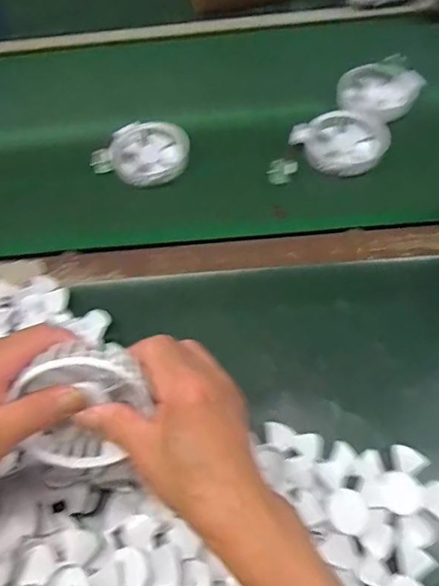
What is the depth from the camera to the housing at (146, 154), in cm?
62.2
